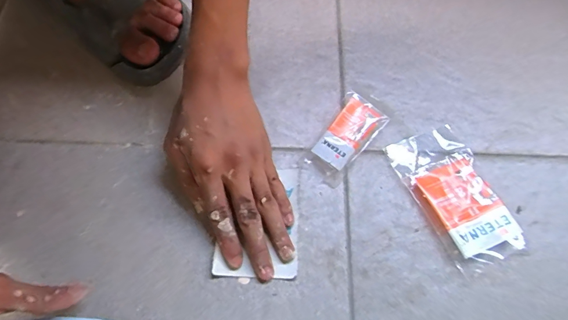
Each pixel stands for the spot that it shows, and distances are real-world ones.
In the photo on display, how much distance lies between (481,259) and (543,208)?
0.092 m

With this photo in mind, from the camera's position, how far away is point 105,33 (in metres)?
0.391

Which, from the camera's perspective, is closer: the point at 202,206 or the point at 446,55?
the point at 202,206

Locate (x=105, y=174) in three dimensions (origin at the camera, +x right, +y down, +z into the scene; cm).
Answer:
(-17.0, 1.4, 36.1)

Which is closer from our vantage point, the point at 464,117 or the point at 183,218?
the point at 183,218

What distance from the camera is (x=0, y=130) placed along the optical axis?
38.2 cm

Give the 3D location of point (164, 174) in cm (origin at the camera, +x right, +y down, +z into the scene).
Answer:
(-11.3, 1.4, 35.7)

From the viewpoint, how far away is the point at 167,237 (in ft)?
1.097

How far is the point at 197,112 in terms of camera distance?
0.317 meters

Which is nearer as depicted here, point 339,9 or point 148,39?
point 148,39

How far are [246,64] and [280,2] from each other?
17.0 centimetres

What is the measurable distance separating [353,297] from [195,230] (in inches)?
5.85

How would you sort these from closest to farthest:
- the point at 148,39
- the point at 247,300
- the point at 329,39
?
the point at 247,300 < the point at 148,39 < the point at 329,39

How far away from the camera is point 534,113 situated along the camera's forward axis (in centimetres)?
39.2

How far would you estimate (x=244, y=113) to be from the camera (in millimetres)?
336

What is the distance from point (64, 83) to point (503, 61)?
48.0 cm

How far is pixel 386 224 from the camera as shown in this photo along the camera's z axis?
0.346 meters

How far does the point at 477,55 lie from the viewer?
0.423 m

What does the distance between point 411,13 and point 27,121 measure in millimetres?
442

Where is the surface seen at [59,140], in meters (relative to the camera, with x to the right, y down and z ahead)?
(-0.224, -0.019, 0.377)

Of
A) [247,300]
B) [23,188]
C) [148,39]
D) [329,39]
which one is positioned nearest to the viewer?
[247,300]

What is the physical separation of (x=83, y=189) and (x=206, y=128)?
0.142 meters

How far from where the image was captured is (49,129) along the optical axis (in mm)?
382
